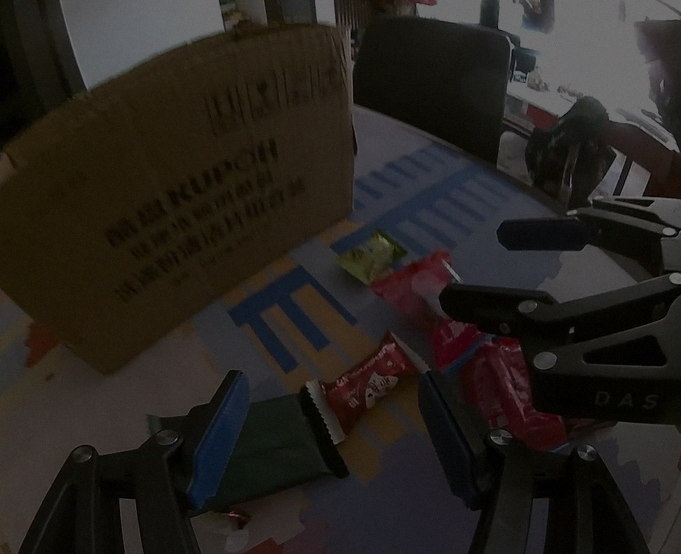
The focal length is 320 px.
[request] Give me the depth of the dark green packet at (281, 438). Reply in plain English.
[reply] Estimated at 12.8cm.
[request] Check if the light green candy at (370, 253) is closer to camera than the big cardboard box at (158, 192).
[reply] No.
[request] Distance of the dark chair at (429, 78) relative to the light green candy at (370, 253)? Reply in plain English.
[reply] Just about 58.1cm.
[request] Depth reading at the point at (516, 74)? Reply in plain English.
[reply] I'd say 271.1cm.
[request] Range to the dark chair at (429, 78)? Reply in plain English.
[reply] About 56.9cm from the camera.
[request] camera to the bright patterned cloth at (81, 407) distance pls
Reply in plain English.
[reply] Somewhere near 15.2cm.
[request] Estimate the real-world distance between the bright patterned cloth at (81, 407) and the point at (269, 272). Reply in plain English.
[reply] I'd say 17.5cm.
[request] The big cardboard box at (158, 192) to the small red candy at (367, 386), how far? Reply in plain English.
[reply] Best guess: 13.8cm.
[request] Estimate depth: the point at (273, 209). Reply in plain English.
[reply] Roughly 18.8cm from the viewpoint.
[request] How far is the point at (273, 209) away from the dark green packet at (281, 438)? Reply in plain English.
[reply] It comes to 13.1cm.
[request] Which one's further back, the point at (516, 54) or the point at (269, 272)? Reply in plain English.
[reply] the point at (516, 54)
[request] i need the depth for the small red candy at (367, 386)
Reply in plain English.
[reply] Roughly 14.5cm.
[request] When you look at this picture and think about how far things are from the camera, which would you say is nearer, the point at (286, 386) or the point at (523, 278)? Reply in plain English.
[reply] That would be the point at (286, 386).
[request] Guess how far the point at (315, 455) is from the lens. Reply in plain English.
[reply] The camera is 12.7cm from the point at (315, 455).
